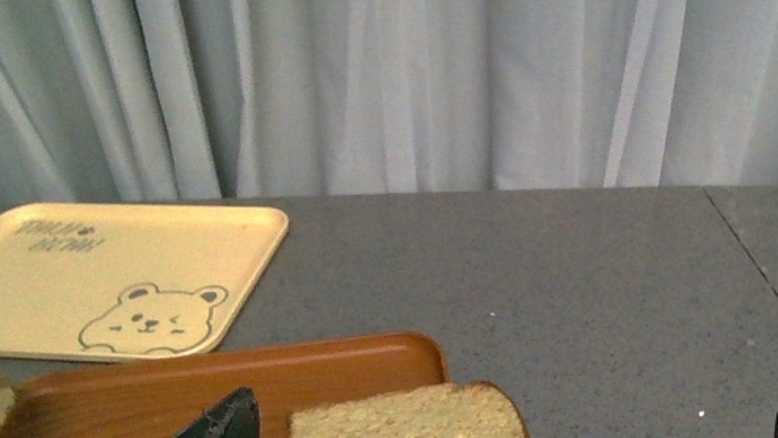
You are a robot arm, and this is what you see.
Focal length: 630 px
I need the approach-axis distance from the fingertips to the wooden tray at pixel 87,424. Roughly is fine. The wooden tray at pixel 87,424: 0.23 metres.
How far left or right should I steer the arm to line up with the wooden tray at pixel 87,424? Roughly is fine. 0.26 metres left.
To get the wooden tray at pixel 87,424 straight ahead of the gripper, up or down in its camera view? Move the hand down.
